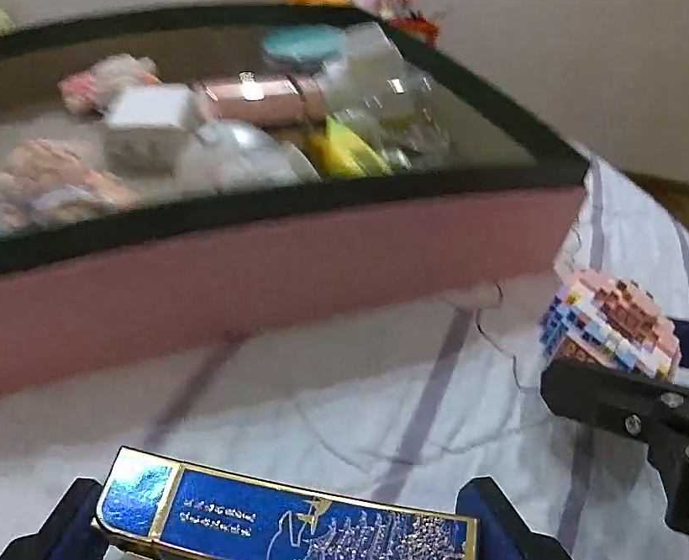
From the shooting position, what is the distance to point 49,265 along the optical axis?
120 millimetres

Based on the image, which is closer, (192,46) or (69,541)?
(69,541)

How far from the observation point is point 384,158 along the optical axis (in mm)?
267

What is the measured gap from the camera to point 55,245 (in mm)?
118

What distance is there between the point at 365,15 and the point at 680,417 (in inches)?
12.37

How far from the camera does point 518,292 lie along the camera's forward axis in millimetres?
217

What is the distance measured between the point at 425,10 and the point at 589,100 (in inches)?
30.67

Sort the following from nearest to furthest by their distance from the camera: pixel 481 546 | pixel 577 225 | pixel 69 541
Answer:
pixel 69 541
pixel 481 546
pixel 577 225

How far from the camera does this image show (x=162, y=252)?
13.4cm

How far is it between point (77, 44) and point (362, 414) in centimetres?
28.0

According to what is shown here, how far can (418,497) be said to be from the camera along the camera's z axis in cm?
13.9

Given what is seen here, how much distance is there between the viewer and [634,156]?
1981 millimetres

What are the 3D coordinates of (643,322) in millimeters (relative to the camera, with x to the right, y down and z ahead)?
(104, 11, 158)

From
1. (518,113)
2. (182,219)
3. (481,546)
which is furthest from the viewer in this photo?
(518,113)

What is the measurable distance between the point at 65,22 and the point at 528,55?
1.624 m

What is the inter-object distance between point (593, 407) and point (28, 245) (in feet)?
0.533

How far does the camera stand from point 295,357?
0.170 meters

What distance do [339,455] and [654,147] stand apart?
2403 millimetres

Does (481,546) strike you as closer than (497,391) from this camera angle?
Yes

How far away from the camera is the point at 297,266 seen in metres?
0.161

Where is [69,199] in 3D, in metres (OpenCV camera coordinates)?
(-0.087, -0.028, 0.149)

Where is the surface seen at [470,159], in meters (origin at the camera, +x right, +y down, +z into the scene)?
(0.068, -0.065, 0.268)

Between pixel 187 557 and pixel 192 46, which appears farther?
pixel 192 46
